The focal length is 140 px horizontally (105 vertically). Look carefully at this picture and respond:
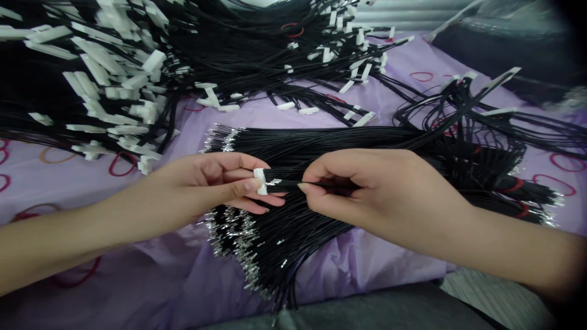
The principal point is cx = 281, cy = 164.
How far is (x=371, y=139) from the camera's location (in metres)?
0.179

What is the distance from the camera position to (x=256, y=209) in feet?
0.421

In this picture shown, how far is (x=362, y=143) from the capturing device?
0.599ft

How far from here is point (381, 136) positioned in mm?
177

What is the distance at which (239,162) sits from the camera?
129 millimetres

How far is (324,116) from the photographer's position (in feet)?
0.736

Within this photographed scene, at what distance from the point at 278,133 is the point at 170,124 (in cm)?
14.6

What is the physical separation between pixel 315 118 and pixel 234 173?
6.67 inches

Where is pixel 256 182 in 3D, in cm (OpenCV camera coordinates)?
(-2.1, 2.0, 12.3)

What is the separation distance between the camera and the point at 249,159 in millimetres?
132

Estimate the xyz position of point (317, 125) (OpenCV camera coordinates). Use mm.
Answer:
(52, -77, 212)

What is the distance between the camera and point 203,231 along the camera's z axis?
14.4 centimetres

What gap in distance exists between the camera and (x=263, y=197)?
0.444 ft

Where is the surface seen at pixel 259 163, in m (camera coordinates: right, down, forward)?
(-0.021, -0.001, 0.133)
